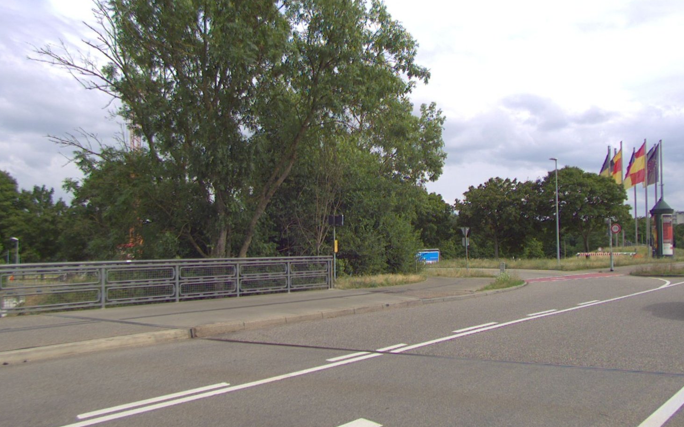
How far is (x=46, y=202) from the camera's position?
57846mm

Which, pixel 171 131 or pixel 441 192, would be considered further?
pixel 441 192

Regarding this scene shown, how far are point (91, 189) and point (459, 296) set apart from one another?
36.2 ft

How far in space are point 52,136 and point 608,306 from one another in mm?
21178

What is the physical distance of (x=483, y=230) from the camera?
225ft

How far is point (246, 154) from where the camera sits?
12.0 meters

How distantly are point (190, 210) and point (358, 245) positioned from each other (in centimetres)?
721

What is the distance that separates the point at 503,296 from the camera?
14.5 m

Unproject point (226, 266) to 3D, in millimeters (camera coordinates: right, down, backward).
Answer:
(-3226, 1438, -12779)

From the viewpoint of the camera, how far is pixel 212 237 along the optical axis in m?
12.9

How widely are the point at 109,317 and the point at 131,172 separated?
546 centimetres

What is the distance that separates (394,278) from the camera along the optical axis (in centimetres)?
1838

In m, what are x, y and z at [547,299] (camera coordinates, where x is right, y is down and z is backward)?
(5.72, 2.33, -13.24)

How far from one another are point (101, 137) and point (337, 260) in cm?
1112

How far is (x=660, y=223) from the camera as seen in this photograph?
137ft

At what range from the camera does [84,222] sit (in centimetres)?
1772

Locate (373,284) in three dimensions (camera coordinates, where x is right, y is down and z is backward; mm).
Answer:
(1133, 2450, -16665)

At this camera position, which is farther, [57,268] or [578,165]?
[578,165]

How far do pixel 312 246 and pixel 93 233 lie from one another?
8.13 meters

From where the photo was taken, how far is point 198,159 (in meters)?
11.4

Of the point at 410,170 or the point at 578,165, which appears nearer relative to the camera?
the point at 410,170

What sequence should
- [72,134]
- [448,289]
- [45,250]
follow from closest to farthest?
[448,289] < [72,134] < [45,250]

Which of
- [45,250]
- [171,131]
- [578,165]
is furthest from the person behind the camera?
[578,165]
